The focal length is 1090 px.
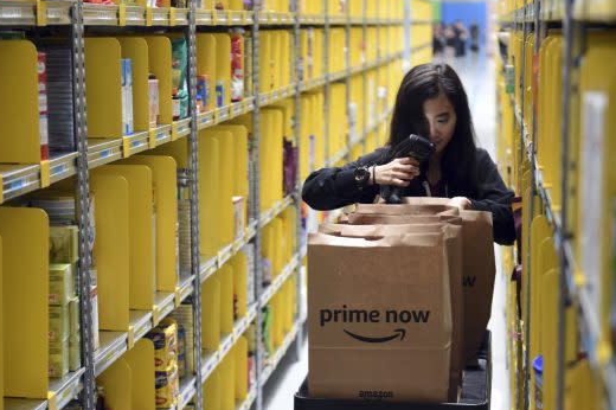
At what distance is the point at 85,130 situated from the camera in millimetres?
2885

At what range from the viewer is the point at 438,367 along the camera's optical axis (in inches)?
91.3

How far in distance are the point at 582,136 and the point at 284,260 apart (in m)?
4.51

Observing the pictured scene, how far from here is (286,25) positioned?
633cm

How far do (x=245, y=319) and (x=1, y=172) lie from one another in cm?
257

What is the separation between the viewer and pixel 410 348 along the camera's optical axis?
2.32 m

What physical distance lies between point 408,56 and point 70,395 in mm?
13267

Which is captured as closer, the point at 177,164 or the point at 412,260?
the point at 412,260

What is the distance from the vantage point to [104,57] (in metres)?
3.15

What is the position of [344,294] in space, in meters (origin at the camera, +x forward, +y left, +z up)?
(2.30, -0.08, -0.19)

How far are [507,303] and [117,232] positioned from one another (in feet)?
11.3

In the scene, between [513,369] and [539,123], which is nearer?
[539,123]

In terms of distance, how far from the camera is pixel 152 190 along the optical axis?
3506 mm

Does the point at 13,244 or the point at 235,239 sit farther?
the point at 235,239

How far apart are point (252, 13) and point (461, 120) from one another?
1659 millimetres

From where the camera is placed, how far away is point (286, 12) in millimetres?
5868

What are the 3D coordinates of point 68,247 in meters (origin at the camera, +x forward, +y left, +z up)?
(2.82, 0.62, -0.11)

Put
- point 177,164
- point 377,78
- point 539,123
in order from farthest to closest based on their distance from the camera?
point 377,78 > point 177,164 > point 539,123

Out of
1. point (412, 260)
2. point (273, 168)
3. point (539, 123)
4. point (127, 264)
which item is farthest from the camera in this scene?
point (273, 168)

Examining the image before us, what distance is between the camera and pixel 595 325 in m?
1.32

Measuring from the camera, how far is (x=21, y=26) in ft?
8.51

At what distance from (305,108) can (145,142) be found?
318cm

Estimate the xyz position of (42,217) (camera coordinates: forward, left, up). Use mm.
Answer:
(2571, 628, -29)
